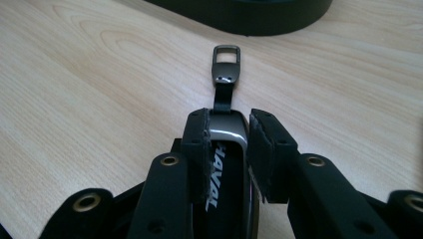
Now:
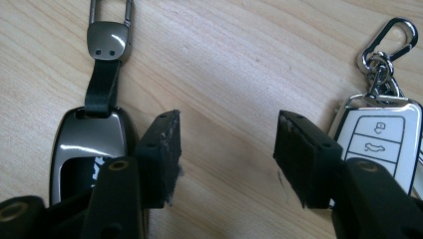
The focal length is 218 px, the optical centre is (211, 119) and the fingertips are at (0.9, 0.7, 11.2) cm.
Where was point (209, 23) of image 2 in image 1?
[294, 66]
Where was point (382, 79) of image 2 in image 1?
out of view
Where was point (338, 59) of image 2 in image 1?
[413, 87]
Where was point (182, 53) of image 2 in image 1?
[276, 83]
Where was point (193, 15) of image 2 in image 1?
[282, 61]
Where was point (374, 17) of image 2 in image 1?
out of view
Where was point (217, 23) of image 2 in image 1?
[302, 66]
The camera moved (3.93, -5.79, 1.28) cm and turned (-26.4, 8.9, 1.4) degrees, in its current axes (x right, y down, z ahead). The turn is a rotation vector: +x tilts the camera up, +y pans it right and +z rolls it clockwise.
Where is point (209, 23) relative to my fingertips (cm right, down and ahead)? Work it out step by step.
Match in image 1: (294, 66)
Lens distortion: small
Without the rotation = (294, 66) rotated by (26.4, -8.9, -1.4) degrees = (270, -60)
Shift in y = -60 - 23 = -83 px
Pixels from centre = -60 - 119 = -179 px
Depth = (focal length × move down - pixels from centre × move ahead) / shift = (218 × (-5.79) - (-179) × 1.28) / (-83) = (-1262.22 - (-229.12)) / (-83) = -1033.1 / (-83) = 12.4 cm
Right of the camera = (x - centre x) × depth / focal length = (209 - 211) × 12.4 / 218 = -0.1 cm
Down from the camera = (y - centre y) × depth / focal length = (23 - 119) × 12.4 / 218 = -5.5 cm
Offset = (right, down, depth) - fingertips = (-0.1, -5.5, 12.4) - (0.9, 0.7, 11.2) = (-1.0, -6.2, 1.2) cm
Would the fingertips close on that exact spot? no
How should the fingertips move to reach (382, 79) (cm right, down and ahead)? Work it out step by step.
Match in image 1: out of view, so can't triangulate
Estimated depth ≈ 12.1 cm
Right of the camera = (x - centre x) × depth / focal length = (382 - 211) × 12.1 / 218 = 9.5 cm
Down from the camera = (y - centre y) × depth / focal length = (79 - 119) × 12.1 / 218 = -2.2 cm
Offset = (right, down, depth) - fingertips = (9.5, -2.2, 12.1) - (0.9, 0.7, 11.2) = (8.6, -2.9, 0.9) cm
Would the fingertips close on that exact spot? no
